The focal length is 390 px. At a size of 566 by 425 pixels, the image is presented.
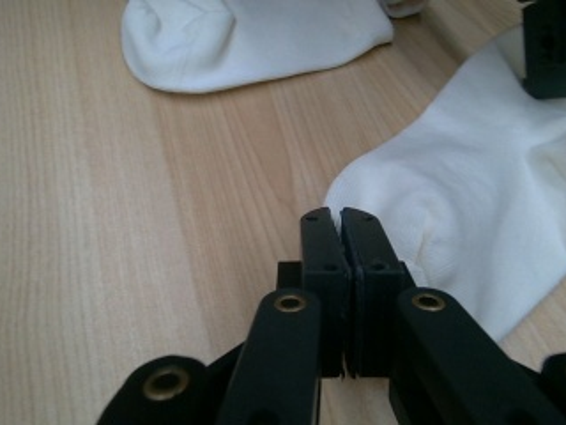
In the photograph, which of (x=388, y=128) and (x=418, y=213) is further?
(x=388, y=128)

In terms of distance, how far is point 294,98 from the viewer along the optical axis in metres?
0.166

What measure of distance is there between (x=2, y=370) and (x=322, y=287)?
10.1 centimetres

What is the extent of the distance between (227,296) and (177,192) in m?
0.043

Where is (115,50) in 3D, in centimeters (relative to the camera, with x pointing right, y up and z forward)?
(-7.4, 7.2, 17.5)

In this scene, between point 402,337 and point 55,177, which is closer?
point 402,337

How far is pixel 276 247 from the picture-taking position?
13.4 cm

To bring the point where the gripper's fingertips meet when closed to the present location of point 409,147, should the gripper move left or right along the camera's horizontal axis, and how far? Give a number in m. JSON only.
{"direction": "right", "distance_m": 0.032}

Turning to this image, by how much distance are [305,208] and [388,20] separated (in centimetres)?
11.2

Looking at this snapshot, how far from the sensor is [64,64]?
0.556 ft

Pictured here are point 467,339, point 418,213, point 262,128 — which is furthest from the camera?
point 262,128

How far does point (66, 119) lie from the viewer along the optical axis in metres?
0.156

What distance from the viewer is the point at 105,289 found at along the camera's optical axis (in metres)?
0.126

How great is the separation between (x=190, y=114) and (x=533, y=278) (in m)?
0.138

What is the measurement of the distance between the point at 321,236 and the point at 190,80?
0.105 meters

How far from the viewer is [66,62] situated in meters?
0.170

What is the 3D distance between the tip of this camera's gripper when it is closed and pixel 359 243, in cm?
2.8

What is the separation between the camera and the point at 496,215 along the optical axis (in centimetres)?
12.3

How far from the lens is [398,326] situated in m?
0.068

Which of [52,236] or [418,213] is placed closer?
[418,213]

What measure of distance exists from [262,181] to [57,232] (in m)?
0.072

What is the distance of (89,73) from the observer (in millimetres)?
168

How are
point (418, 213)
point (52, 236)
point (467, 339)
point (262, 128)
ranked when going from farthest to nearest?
point (262, 128) > point (52, 236) > point (418, 213) > point (467, 339)

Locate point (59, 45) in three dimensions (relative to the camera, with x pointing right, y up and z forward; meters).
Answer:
(-0.099, 0.074, 0.175)

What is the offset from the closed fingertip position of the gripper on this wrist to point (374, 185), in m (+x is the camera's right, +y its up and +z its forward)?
(0.014, 0.015, 0.009)

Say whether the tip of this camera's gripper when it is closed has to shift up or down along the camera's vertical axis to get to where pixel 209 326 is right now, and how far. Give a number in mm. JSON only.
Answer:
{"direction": "down", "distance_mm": 29}

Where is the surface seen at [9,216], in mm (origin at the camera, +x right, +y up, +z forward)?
(-93, -2, 136)
